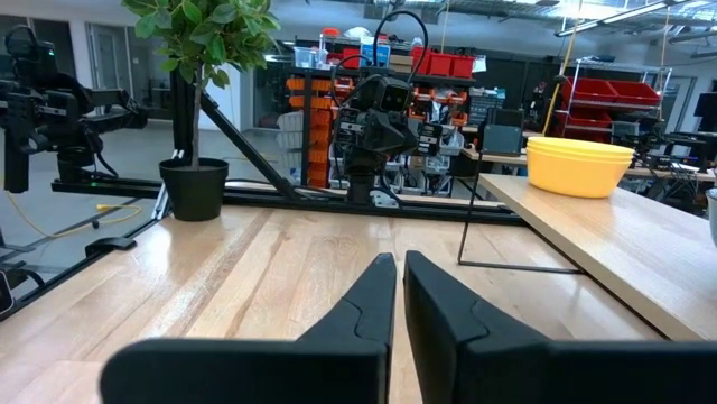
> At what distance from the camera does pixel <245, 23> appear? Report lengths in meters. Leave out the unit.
0.545
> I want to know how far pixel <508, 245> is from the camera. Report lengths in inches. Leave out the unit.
25.7
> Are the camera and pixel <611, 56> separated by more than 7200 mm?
No.
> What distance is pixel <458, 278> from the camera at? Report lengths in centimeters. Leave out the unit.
51.8
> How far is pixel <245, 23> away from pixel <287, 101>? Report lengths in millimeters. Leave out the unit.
2715
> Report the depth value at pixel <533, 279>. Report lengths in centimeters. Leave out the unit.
53.0
